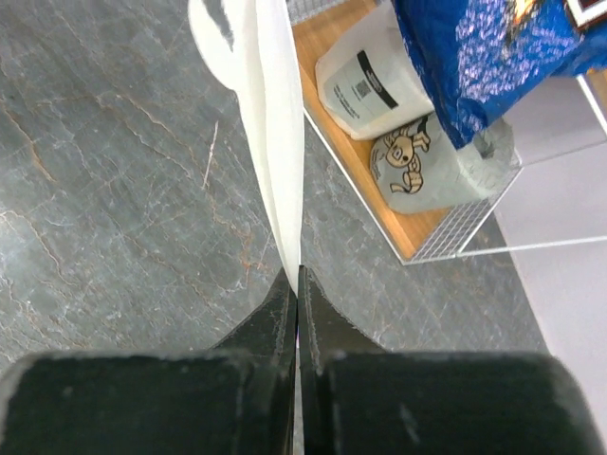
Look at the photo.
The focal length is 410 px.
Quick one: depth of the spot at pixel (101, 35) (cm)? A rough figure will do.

34 centimetres

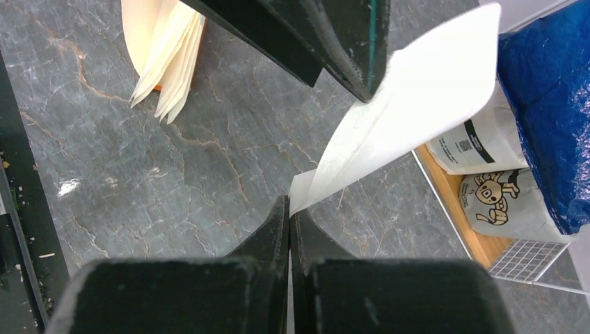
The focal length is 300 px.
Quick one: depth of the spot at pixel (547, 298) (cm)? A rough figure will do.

50 centimetres

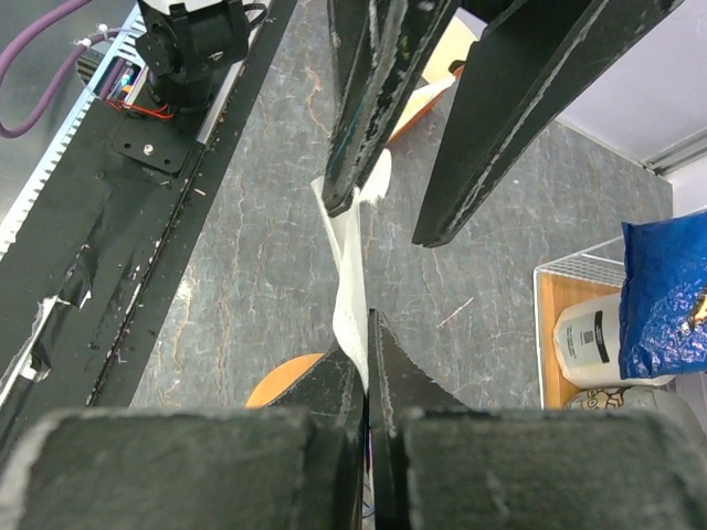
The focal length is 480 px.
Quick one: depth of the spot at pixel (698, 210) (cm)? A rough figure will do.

76 centimetres

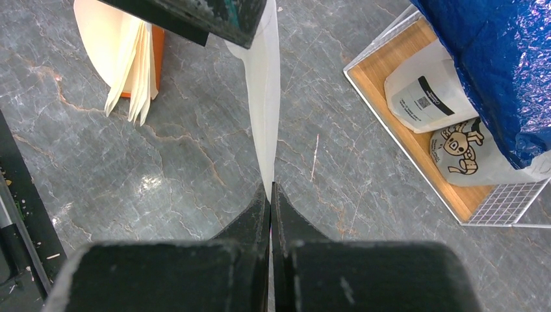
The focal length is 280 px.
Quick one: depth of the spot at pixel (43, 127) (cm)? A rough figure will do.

31 centimetres

